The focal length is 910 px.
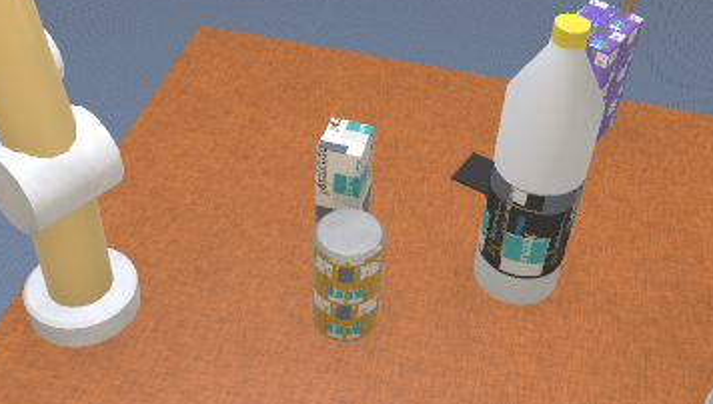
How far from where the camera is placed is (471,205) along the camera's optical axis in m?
1.030

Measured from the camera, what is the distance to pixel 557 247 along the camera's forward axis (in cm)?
87.9

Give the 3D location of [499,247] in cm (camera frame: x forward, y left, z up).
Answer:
(88.5, -14.1, -4.4)

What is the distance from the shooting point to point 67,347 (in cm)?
87.4

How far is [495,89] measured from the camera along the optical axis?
1189 millimetres

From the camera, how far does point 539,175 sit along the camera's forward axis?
80.4 cm

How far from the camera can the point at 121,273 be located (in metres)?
0.895

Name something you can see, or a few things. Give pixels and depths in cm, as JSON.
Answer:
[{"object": "tile", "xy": [475, 173], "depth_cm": 106.5}, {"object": "can", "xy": [347, 275], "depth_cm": 81.6}]

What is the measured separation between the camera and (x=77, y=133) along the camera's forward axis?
0.764 meters

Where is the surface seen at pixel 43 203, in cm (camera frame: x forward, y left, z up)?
(74.2, 24.8, 0.0)

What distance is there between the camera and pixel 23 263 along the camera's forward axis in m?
1.953
